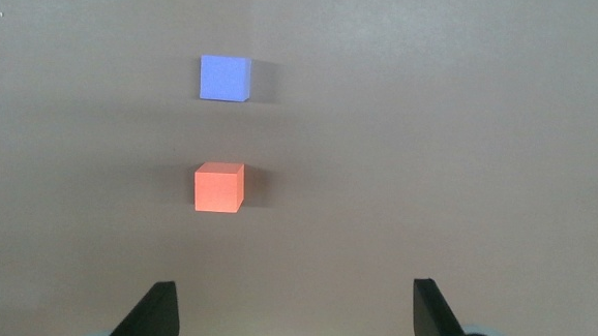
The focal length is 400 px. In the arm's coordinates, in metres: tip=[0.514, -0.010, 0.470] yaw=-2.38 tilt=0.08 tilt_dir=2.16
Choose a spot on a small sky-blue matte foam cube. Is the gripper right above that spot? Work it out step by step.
Small sky-blue matte foam cube: pixel (223, 74)
Going straight down, the gripper lands at: (316, 121)
Error right in the image: about -0.123 m
Error up in the image: about 0.075 m
Image right, in the arm's axes = (cos(yaw), sin(yaw)) = (cos(-2.38), sin(-2.38)) = (-0.724, -0.690)
Image up, in the arm's axes = (-sin(yaw), cos(yaw)) = (0.690, -0.724)
Move = error right * image right + error up * image up = -0.123 * (-0.724, -0.690) + 0.075 * (0.690, -0.724) = (0.141, 0.031) m
New position = tip + move = (0.514, -0.010) + (0.141, 0.031) = (0.655, 0.021) m
Length of the move = sqrt(0.141^2 + 0.031^2) = 0.144 m
Lined up (within 0.02 m)? 0.144 >= 0.02, so no
